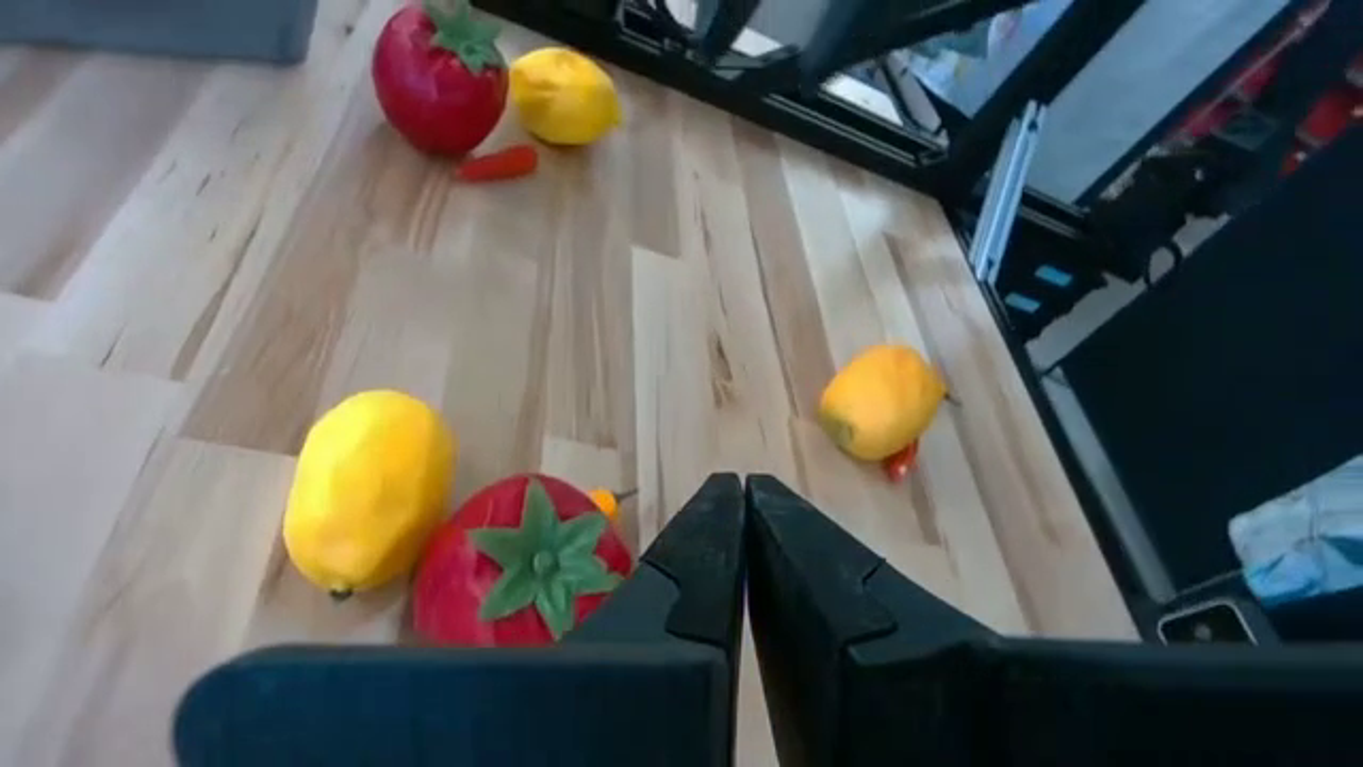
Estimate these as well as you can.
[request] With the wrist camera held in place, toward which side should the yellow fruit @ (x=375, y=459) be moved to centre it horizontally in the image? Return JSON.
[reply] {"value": "right"}
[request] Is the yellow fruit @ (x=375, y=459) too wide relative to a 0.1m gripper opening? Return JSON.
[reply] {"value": false}
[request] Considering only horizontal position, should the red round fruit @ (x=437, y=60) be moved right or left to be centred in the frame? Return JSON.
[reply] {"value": "right"}
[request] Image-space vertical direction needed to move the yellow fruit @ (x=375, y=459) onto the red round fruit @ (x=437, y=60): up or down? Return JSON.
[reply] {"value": "up"}
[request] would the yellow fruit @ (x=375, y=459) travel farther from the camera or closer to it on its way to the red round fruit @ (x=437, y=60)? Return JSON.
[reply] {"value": "farther"}
